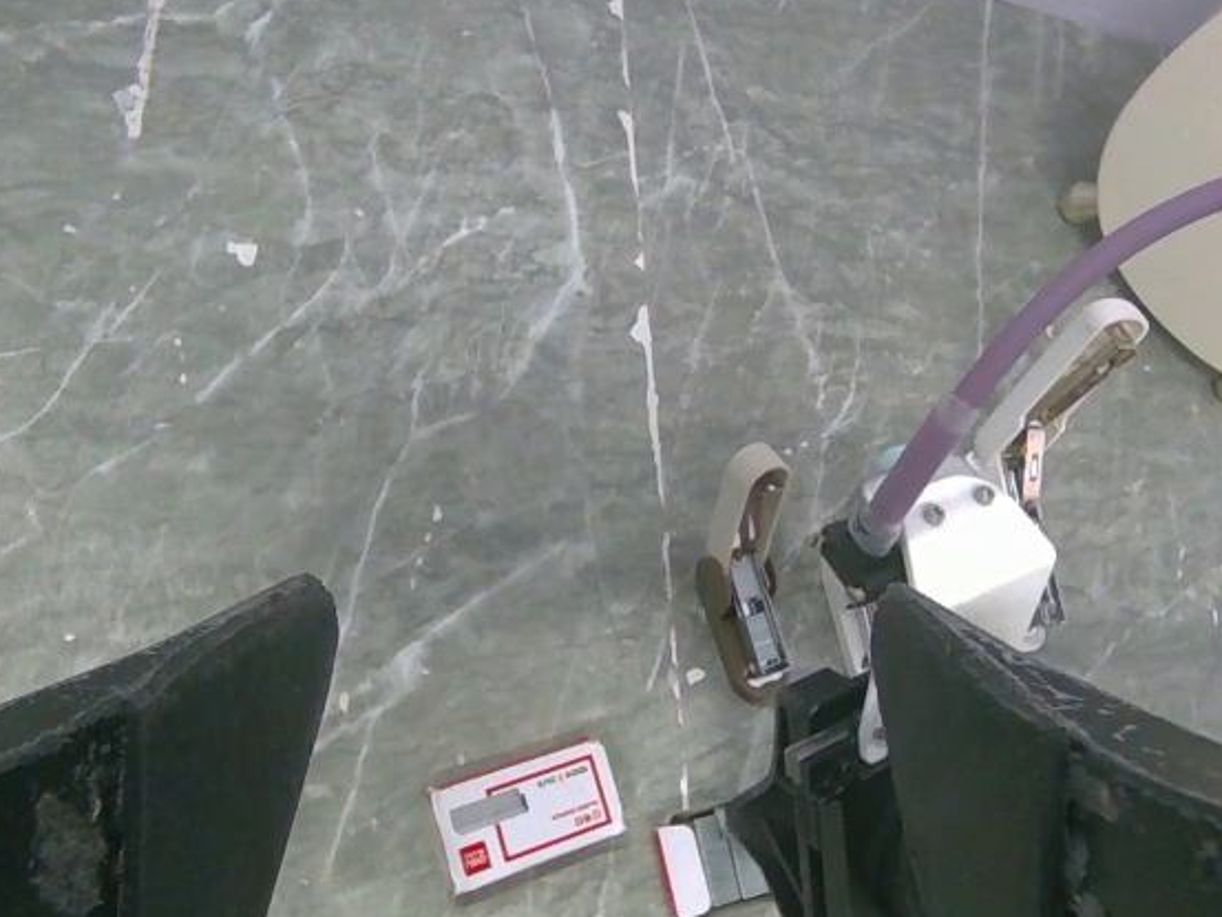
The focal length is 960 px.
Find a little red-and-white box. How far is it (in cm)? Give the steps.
Position in the image: (527, 812)
Edges: (442, 844), (613, 785)
Size in pixels = √((613 - 442)² + (844 - 785)²) = 181 px
True size ≈ 6.7 cm
Distance from the camera = focal length × true size / size in pixels = 960 × 6.7 / 181 = 35.5 cm
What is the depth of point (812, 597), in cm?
44.4
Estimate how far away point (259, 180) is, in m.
0.408
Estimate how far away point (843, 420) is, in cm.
48.4
